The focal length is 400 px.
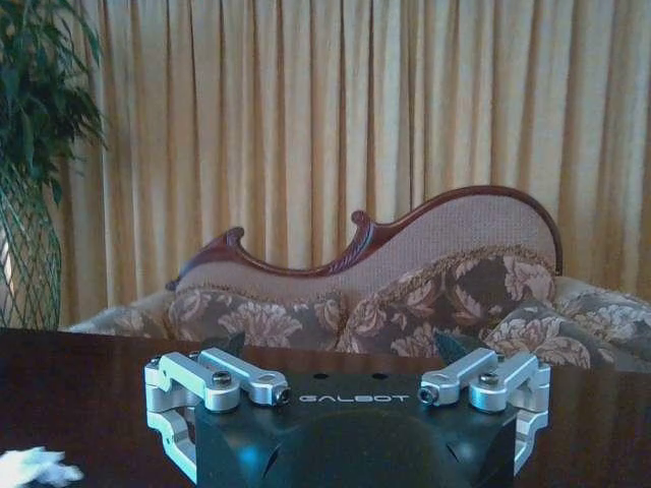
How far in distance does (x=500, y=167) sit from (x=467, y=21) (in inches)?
30.68

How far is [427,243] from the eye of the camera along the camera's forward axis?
5.288 ft

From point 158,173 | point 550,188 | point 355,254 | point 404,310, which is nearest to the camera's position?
point 404,310

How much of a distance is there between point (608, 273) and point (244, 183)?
79.43 inches

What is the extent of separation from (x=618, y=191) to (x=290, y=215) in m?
1.72

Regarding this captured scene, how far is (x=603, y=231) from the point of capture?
2.04 meters

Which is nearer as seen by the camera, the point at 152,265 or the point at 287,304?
the point at 287,304

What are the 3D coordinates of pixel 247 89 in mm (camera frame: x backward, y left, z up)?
(-2246, 415, 890)

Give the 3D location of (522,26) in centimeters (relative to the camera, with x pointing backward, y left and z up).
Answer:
(-200.5, -102.7, 112.1)

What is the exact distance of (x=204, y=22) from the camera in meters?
2.25

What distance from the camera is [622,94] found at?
6.425 ft

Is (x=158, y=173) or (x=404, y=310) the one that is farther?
(x=158, y=173)

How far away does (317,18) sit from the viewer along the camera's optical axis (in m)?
2.15

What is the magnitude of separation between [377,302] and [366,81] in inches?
50.11

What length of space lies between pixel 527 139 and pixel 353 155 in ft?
3.00

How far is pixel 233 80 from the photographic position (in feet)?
7.43

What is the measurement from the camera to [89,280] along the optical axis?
2.54m

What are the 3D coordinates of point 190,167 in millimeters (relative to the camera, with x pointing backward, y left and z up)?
(-2365, 776, 474)

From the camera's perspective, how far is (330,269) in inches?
68.91

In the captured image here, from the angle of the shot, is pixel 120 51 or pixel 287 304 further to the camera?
pixel 120 51

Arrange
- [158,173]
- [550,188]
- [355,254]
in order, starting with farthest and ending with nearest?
1. [158,173]
2. [550,188]
3. [355,254]

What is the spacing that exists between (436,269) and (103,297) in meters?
2.13

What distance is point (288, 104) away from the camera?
222.4cm
